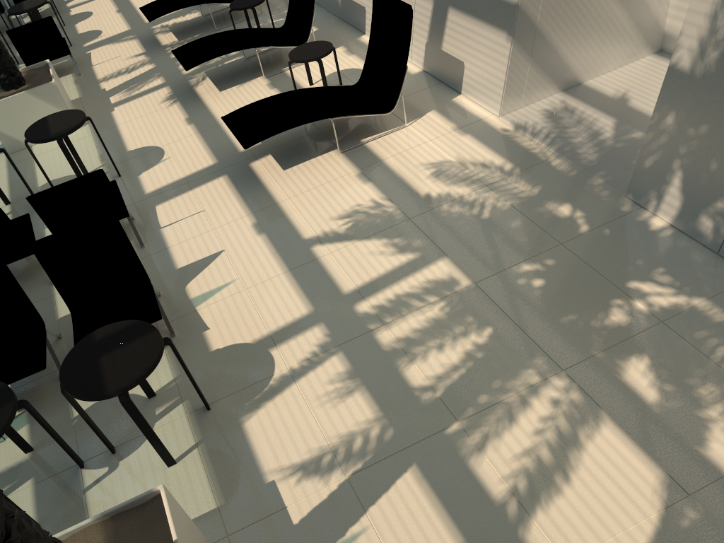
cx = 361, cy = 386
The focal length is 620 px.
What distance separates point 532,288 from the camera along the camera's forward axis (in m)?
4.79

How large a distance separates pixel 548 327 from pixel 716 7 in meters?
2.39

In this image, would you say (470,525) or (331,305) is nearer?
(470,525)

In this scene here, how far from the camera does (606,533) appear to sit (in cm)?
340

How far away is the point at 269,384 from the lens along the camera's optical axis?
4613 millimetres

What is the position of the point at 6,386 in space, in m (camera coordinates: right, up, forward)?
(-2.27, 0.00, 3.94)

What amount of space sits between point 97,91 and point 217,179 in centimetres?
409

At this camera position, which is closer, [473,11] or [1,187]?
[473,11]

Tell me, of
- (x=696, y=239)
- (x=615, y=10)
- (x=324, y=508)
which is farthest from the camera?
(x=615, y=10)

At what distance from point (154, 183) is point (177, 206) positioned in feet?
2.35

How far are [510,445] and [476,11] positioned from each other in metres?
5.04

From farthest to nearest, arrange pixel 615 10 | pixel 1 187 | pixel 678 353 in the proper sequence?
pixel 1 187 → pixel 615 10 → pixel 678 353

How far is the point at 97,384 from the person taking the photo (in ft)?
12.5

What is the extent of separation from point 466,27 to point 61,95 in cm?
532

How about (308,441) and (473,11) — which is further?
(473,11)

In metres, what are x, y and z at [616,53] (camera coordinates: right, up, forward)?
(2.78, 3.62, 6.71)

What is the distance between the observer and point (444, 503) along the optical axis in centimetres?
370

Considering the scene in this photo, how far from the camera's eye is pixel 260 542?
3750 millimetres

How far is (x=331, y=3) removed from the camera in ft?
31.6

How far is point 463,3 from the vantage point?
261 inches

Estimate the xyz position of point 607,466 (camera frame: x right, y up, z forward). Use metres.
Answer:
(1.46, -0.48, 3.66)

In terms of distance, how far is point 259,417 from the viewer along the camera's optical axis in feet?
14.5

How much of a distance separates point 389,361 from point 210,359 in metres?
1.46
